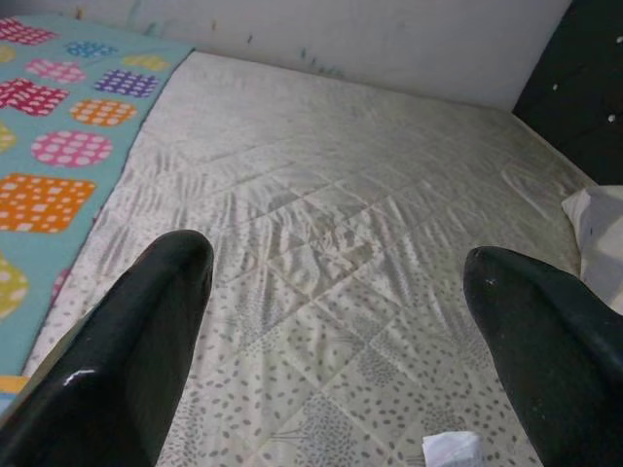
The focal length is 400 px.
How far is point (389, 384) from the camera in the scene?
0.48m

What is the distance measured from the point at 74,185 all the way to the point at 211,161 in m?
0.24

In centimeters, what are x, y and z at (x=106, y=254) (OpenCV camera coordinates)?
(-28.5, 2.5, 54.2)

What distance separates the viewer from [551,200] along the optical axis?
1.00 m

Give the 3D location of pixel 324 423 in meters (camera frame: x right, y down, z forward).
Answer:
(0.011, 0.201, 0.425)

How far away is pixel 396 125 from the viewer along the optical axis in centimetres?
114.6

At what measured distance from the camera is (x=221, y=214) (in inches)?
25.98

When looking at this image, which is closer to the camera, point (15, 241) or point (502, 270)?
point (502, 270)

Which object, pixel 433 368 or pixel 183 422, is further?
pixel 433 368

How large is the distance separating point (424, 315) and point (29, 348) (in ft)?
1.61

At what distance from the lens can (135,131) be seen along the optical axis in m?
0.80

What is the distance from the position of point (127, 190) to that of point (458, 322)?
1.859 ft

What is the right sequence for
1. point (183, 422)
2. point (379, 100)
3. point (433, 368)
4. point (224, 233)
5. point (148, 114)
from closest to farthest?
point (183, 422) < point (433, 368) < point (224, 233) < point (148, 114) < point (379, 100)

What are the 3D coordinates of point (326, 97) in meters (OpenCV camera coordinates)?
(0.036, -0.418, 1.196)

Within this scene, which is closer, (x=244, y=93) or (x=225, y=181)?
(x=225, y=181)

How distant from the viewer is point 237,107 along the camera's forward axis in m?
1.00

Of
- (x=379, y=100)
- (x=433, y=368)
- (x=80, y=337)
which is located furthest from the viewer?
(x=379, y=100)

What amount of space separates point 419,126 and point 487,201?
0.37m

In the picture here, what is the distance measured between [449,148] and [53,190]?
3.082 feet

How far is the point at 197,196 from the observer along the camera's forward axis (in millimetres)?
686

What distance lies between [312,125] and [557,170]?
73.7 centimetres

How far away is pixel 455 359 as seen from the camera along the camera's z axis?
531 mm

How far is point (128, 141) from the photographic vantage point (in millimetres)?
770
